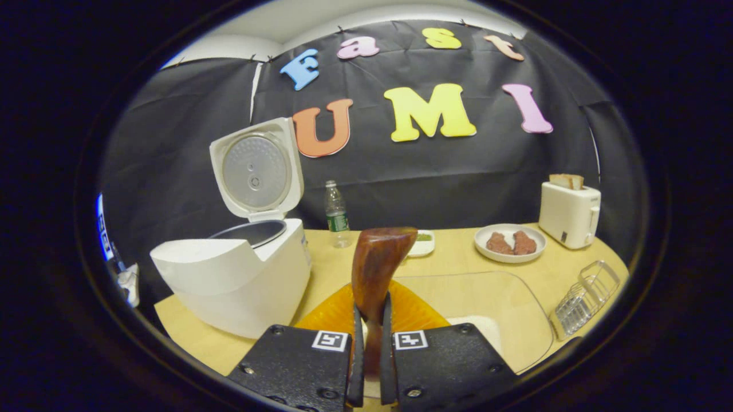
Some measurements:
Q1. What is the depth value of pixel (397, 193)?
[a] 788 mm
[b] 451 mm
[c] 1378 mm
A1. [a]

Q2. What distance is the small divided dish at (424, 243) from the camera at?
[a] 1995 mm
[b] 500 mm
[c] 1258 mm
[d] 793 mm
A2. [b]

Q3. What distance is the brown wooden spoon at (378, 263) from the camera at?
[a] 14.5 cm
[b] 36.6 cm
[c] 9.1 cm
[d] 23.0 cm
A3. [c]

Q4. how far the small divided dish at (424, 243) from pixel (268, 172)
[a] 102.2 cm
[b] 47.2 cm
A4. [b]

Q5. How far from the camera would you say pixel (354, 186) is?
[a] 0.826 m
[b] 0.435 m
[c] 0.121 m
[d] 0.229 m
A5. [a]

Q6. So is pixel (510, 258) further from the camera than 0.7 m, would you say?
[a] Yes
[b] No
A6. [b]

